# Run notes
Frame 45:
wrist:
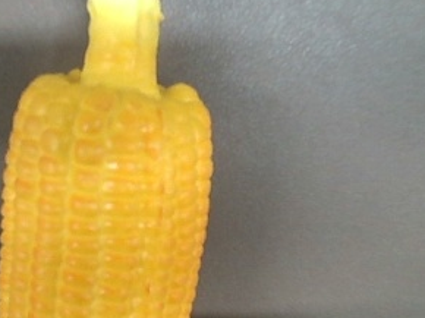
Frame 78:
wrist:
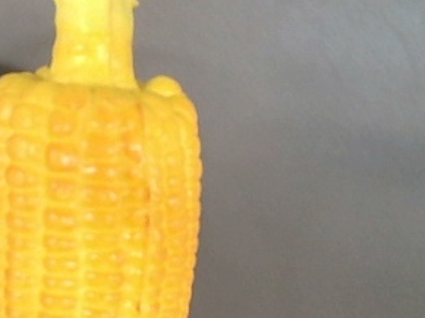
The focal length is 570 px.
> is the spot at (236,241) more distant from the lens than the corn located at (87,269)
Yes
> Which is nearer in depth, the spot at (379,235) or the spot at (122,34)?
The spot at (122,34)
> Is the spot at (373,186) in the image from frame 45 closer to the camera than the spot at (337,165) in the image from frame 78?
Yes
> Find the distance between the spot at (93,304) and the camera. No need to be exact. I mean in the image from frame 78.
0.10 meters
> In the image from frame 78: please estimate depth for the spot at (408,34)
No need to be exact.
0.32 meters
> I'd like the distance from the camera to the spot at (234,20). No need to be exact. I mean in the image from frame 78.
0.30 meters
